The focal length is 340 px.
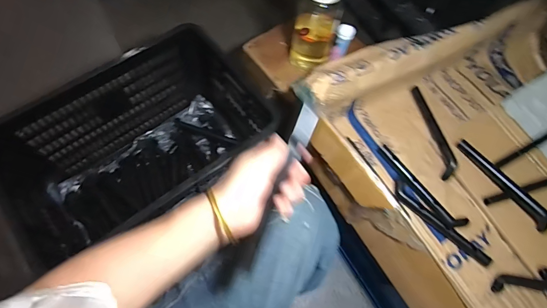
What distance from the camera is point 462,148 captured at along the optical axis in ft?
2.491

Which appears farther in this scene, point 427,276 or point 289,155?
point 427,276

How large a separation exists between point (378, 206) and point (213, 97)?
660 mm

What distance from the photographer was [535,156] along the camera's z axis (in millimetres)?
765

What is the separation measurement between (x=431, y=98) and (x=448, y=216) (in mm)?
302

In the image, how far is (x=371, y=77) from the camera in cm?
71.2

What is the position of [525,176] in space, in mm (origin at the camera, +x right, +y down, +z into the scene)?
(540, 49, 733)

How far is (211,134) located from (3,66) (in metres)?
1.290

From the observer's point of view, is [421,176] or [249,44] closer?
[421,176]

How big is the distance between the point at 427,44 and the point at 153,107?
2.344ft

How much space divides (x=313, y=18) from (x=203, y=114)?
0.436m

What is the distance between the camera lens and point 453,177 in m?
0.762

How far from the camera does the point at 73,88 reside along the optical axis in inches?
28.71

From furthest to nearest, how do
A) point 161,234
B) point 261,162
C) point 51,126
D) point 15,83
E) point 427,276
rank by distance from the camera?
point 15,83 → point 51,126 → point 427,276 → point 261,162 → point 161,234

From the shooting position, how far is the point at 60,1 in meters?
1.768

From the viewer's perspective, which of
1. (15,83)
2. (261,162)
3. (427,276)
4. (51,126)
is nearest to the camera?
(261,162)

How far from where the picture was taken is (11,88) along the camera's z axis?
5.330ft

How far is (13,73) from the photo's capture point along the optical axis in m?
1.634

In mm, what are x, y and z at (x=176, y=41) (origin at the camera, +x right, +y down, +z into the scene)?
(-233, -270, 811)

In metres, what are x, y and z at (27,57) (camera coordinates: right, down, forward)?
(-1.242, -0.486, 1.686)

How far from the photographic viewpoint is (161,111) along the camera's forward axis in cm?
98.4

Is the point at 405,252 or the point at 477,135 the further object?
the point at 477,135

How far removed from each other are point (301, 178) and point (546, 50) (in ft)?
2.955
